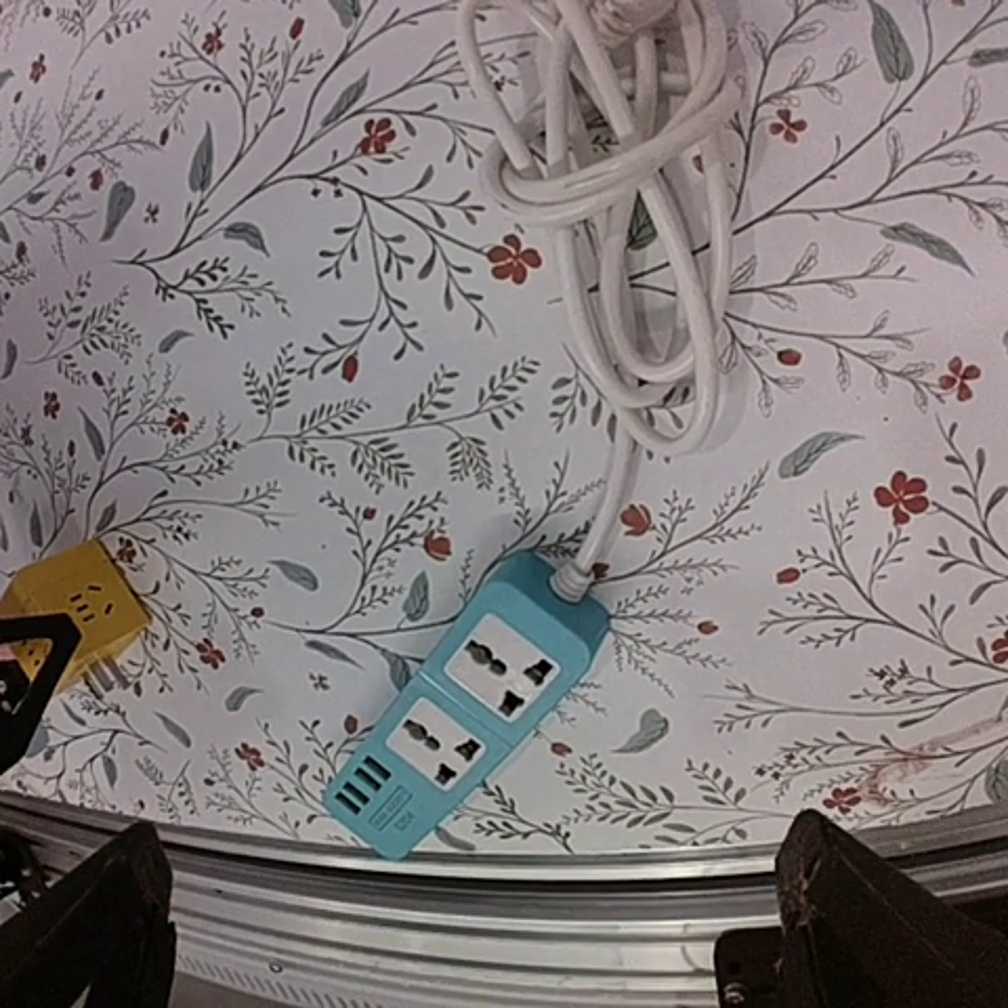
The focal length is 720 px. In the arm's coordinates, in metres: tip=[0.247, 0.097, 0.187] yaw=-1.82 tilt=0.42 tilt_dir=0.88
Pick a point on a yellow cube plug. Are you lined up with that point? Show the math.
Yellow cube plug: pixel (76, 582)
Spot straight below the gripper: (653, 525)
Gap right in the image ≈ -0.289 m
Gap up in the image ≈ -0.050 m
Image right, in the arm's axes = (cos(yaw), sin(yaw)) = (cos(-1.82), sin(-1.82)) = (-0.247, -0.969)
Image up, in the arm's axes = (-sin(yaw), cos(yaw)) = (0.969, -0.247)
Move = gap right · image right + gap up · image up = -0.289 · (-0.247, -0.969) + (-0.050) · (0.969, -0.247) = (0.023, 0.292) m
Target = tip + move = (0.247, 0.097) + (0.023, 0.292) = (0.270, 0.389) m
Length of the move = √(0.023² + 0.292²) = 0.293 m
Lined up (within 0.02 m)? 0.293 ≥ 0.02, so no
